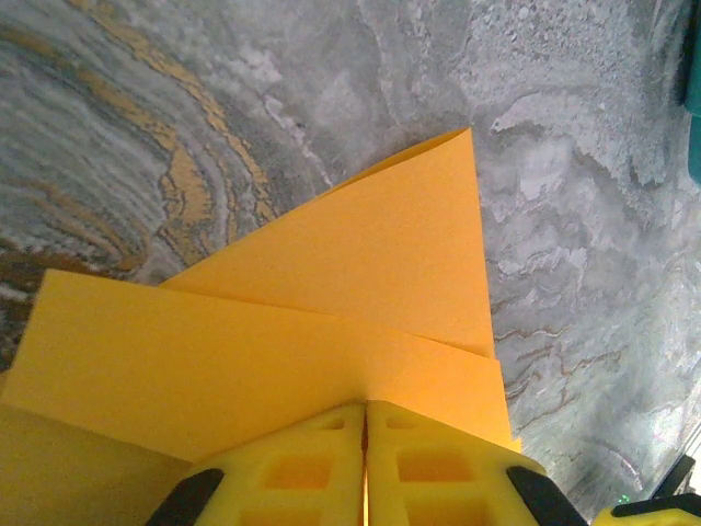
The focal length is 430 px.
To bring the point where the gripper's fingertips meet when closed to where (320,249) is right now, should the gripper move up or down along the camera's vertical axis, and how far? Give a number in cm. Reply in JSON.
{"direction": "up", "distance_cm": 3.7}

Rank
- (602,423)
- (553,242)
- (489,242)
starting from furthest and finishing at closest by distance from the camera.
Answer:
(602,423)
(553,242)
(489,242)

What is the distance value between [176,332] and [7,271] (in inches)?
0.85

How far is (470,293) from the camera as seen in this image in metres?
0.104

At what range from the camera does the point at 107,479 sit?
0.204 feet

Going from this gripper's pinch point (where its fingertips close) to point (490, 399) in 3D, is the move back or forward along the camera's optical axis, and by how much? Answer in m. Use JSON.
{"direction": "forward", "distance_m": 0.032}

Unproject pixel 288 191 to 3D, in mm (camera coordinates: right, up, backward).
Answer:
(-11, 11, -68)

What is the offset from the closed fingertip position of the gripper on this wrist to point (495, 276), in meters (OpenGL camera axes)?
(0.035, 0.032, -0.019)

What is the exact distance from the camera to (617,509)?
0.188 meters

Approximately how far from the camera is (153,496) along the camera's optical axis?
68 mm

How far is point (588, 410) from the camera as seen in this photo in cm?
19.0

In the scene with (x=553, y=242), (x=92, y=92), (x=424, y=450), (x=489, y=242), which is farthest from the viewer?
(x=553, y=242)

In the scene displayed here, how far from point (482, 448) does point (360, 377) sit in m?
0.028

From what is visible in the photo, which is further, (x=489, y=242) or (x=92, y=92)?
(x=489, y=242)

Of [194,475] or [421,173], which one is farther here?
[421,173]

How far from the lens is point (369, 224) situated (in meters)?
0.079

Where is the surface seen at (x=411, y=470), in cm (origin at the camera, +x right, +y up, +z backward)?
(0.9, -3.4, -7.1)

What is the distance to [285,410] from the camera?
7.8 centimetres

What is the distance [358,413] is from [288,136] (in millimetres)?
52

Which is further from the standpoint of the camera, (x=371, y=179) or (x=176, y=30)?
(x=371, y=179)

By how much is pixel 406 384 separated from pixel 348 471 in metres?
0.037

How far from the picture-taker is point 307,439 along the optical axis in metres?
0.072

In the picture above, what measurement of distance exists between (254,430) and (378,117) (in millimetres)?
59

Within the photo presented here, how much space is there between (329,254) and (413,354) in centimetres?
3.5

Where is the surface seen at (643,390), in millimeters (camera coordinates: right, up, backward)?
(164, -73, -243)

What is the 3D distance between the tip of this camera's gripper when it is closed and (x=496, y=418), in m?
0.057

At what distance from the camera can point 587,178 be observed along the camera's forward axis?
0.129 meters
